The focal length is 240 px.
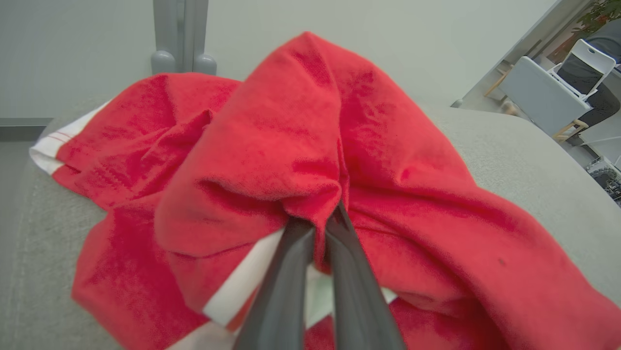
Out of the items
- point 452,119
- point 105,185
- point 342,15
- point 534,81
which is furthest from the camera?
point 534,81

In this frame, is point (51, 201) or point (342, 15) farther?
point (342, 15)

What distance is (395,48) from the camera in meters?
0.615

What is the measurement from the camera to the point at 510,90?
1.764 metres

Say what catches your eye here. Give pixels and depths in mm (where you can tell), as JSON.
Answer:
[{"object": "clothing", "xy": [291, 135]}, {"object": "seat", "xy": [514, 161], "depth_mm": 354}]

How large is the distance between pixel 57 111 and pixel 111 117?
447 mm

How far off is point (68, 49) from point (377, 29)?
61.1 centimetres

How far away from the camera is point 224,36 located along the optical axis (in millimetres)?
447

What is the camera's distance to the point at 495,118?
457 millimetres

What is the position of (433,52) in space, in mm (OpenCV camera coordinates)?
(351, -406, 672)

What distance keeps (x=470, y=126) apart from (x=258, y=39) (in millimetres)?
431

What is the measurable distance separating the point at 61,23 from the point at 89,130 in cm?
36.6

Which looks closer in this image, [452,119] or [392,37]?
[452,119]

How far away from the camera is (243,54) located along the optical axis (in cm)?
48.7

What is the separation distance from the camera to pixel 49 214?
13.9 centimetres

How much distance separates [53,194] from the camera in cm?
14.5

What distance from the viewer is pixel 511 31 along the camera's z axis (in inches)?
28.13

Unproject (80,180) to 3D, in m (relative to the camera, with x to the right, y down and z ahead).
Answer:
(-0.143, -0.008, 0.139)
